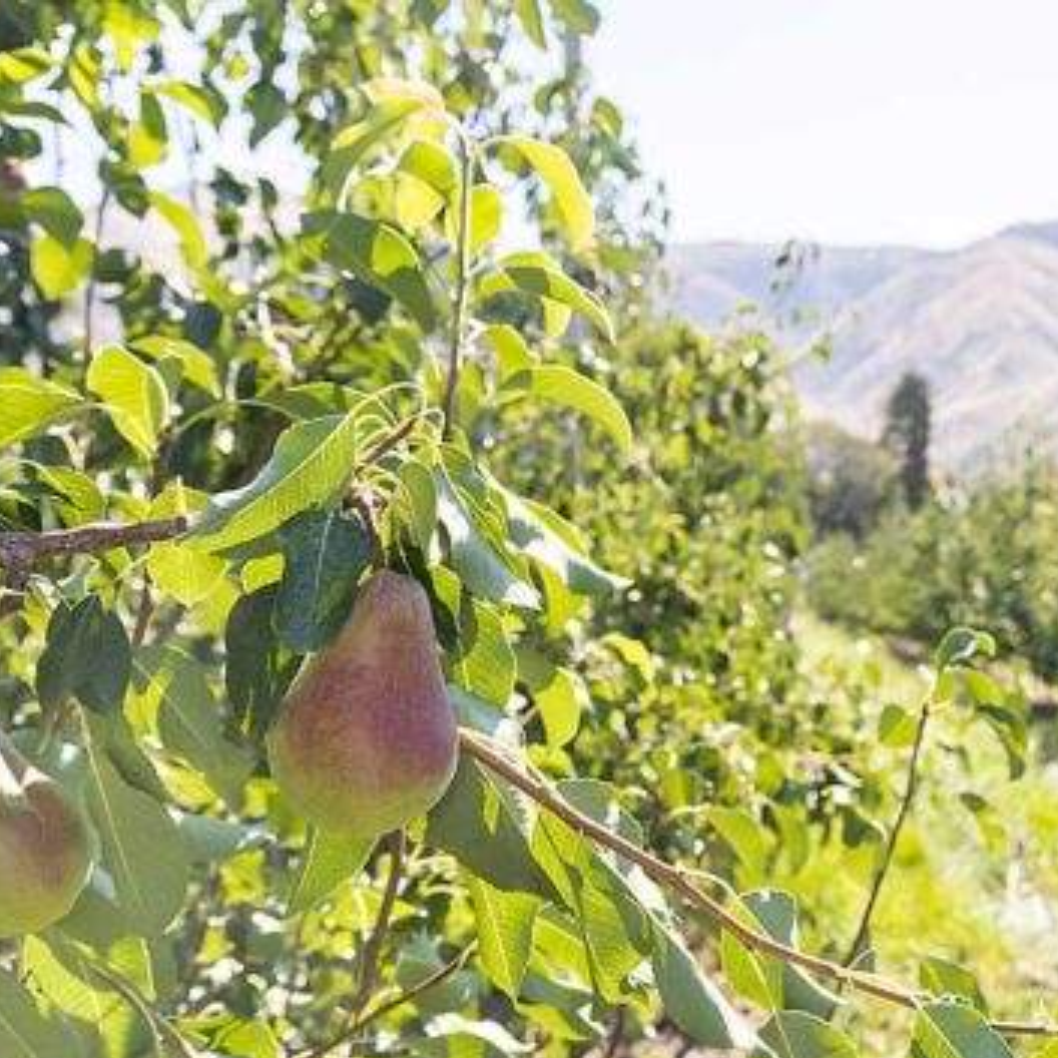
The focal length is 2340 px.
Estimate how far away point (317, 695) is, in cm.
82.9
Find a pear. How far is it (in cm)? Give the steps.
Position in the image: (368, 719)
Edges: (341, 834), (404, 578)
Size in pixels = √((404 − 341)² + (834 − 578)²) = 264 px
Actual size ≈ 9.2 cm
Depth = focal length × actual size ÷ size in pixels = 2340 × 9.2 ÷ 264 = 81.5 cm
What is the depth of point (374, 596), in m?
0.83
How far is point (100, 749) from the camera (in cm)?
90.9
